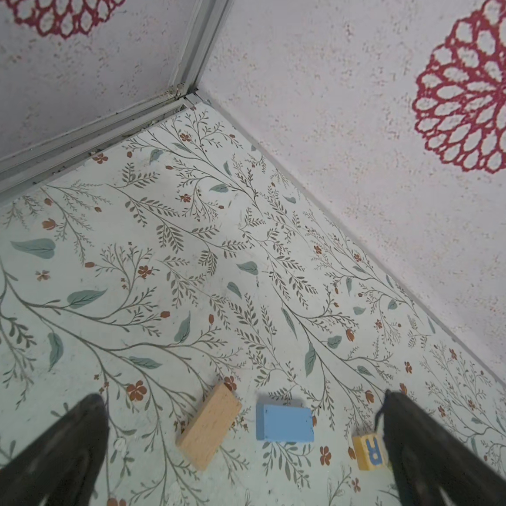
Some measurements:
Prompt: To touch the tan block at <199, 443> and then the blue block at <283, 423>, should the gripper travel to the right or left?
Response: right

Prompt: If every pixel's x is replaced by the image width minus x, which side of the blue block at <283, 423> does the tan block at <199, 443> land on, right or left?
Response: right

